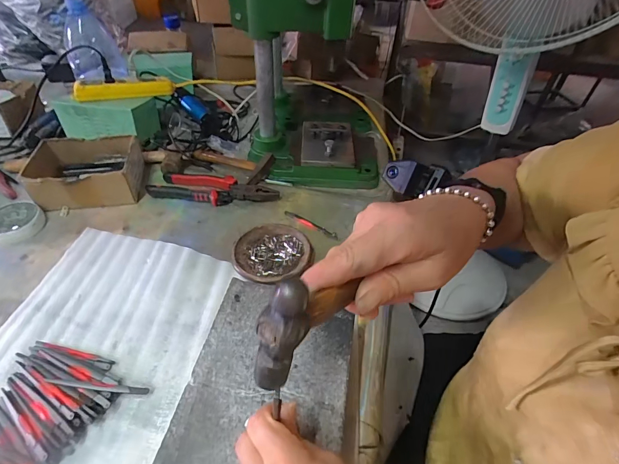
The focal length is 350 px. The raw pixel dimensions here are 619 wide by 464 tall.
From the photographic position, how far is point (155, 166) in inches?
26.50

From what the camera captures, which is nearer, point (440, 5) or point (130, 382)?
point (130, 382)

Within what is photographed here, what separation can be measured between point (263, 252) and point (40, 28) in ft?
3.22

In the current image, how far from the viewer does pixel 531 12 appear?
0.56 metres

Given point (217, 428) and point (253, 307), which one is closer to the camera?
point (217, 428)

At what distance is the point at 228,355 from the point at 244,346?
0.02 metres

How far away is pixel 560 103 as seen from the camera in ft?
7.17

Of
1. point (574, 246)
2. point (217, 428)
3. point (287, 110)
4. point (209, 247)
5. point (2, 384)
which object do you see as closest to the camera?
point (574, 246)

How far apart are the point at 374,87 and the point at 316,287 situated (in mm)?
948

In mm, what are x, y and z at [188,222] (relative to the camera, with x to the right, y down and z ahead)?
(-201, -16, 578)

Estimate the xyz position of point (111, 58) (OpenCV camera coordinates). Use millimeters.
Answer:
(-430, -377, 747)

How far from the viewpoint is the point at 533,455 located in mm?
245

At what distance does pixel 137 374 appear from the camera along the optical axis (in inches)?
15.61

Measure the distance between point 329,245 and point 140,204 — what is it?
0.34 meters

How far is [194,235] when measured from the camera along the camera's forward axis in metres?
0.55

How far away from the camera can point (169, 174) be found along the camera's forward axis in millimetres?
632

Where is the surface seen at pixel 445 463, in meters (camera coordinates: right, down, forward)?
(0.131, 0.224, 0.348)

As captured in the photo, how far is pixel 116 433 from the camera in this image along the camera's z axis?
13.92 inches

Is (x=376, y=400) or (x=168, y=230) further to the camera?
(x=168, y=230)

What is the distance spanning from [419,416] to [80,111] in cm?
78.9

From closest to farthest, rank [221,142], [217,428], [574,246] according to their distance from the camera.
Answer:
[574,246]
[217,428]
[221,142]

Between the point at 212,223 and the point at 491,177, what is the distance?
1.343 ft

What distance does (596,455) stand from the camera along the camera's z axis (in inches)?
8.36
